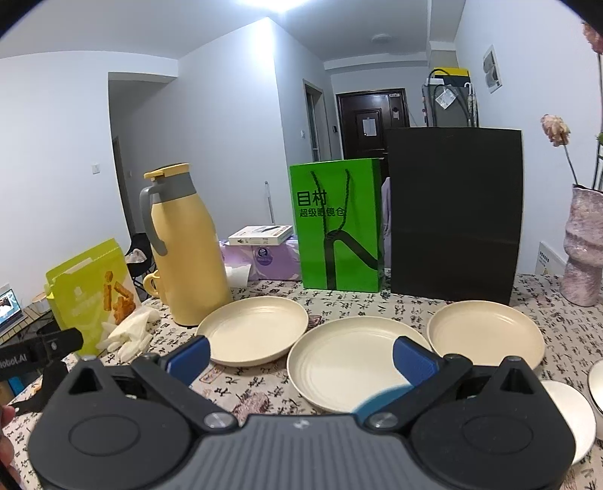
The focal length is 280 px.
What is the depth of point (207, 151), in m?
3.00
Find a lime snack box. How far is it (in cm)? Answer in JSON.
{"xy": [91, 290], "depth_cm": 45.5}
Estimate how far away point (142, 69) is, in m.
2.24
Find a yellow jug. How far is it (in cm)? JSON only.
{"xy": [191, 283], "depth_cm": 51.1}
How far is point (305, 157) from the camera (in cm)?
323.3
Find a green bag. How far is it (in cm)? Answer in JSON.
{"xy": [335, 196], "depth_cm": 54.0}
